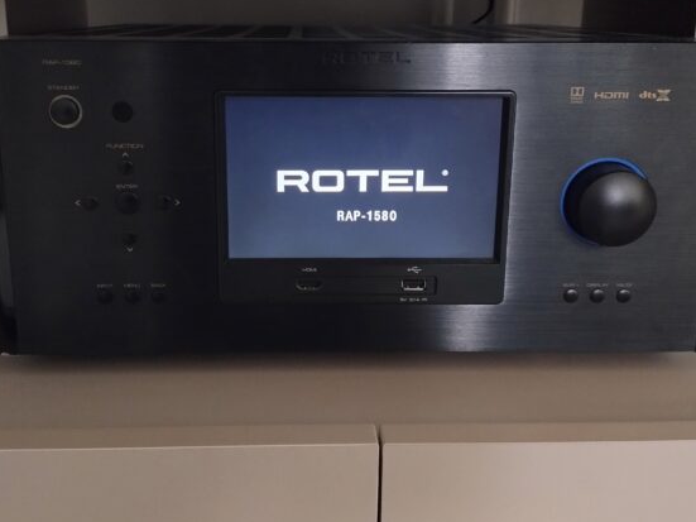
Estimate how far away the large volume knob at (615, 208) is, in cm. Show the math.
Endpoints: (561, 204), (657, 204)
Physical span: about 5.3 cm
Span in the image = 657 - 561 = 96 px
Focal length: about 730 px
Distance = focal length * physical span / span in the image = 730 * 5.3 / 96 = 40.3 cm
